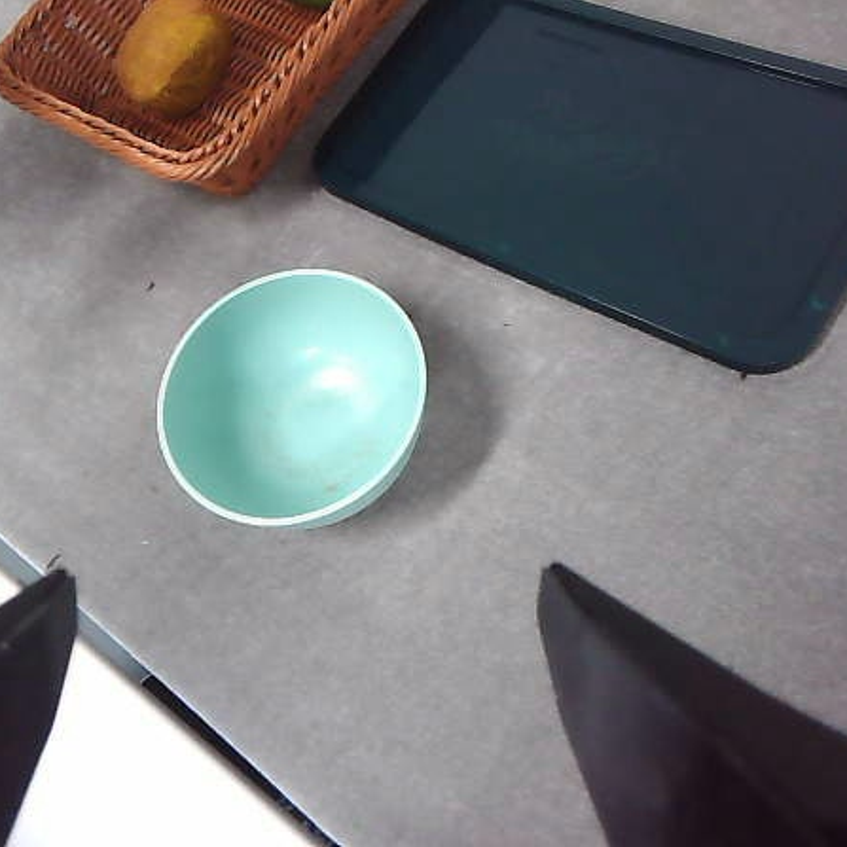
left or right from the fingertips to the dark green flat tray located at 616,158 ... right
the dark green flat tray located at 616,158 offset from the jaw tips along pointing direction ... 335 mm
